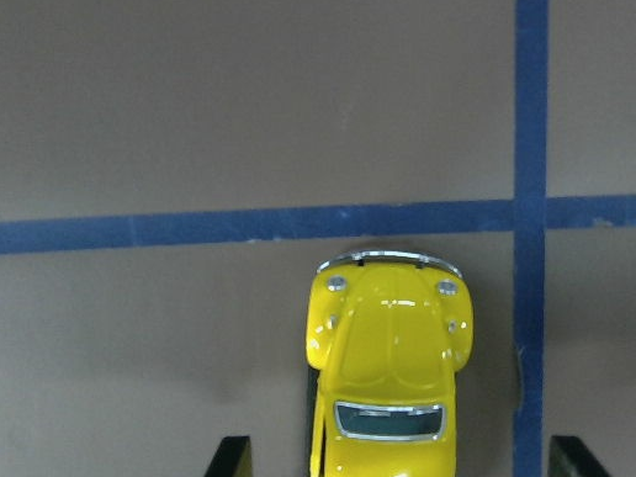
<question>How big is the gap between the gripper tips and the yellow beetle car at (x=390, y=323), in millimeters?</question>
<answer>39 millimeters</answer>
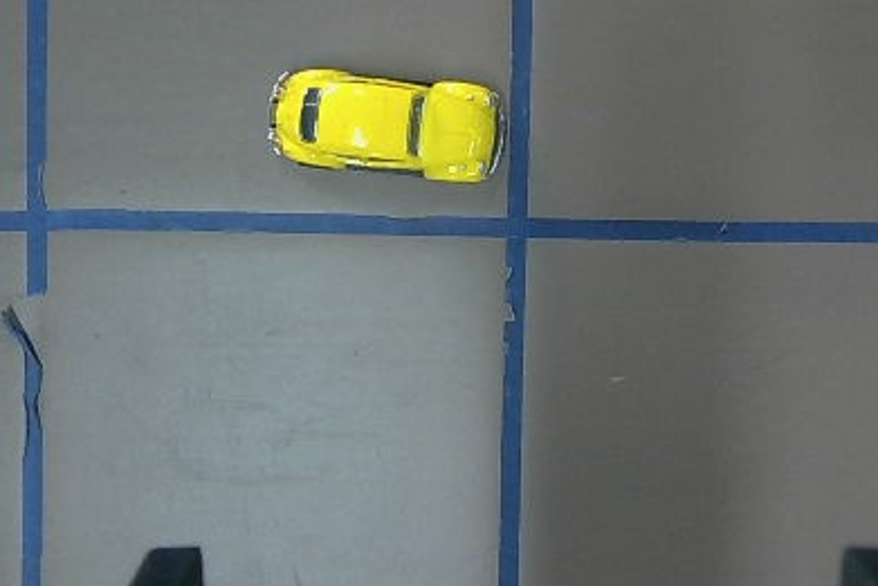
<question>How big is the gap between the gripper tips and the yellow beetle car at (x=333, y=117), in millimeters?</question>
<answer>352 millimeters</answer>
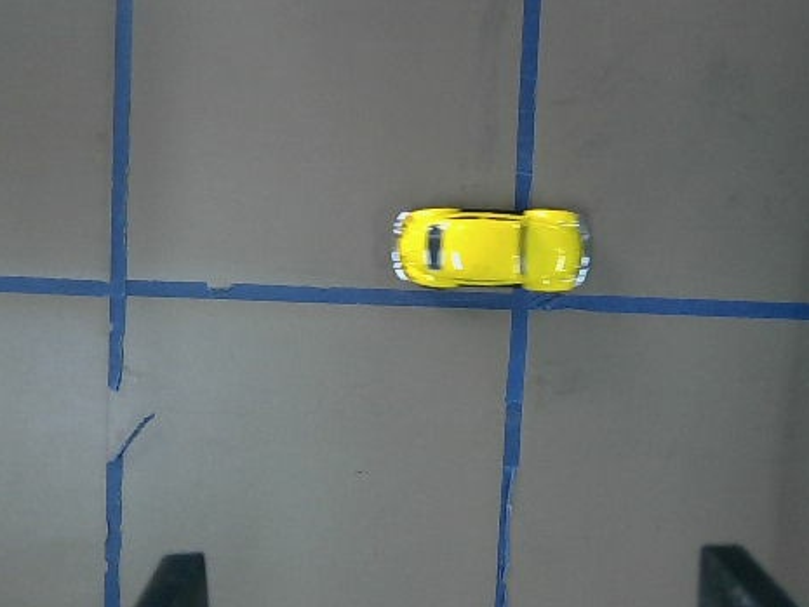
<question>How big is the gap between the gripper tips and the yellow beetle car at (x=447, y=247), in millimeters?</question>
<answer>311 millimeters</answer>
